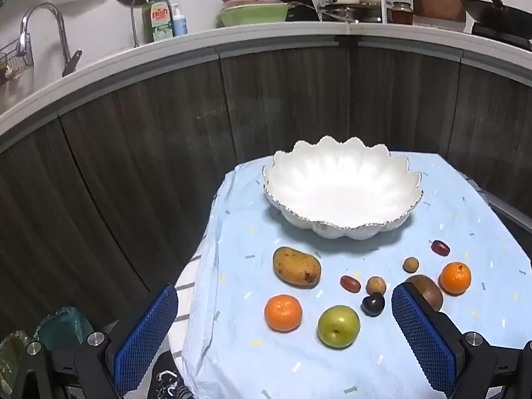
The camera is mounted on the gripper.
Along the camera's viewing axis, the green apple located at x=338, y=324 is 0.25 m out.
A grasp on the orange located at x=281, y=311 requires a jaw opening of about 0.04 m.
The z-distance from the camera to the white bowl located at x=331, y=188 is 0.52 m.
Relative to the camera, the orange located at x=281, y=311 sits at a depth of 0.28 m.
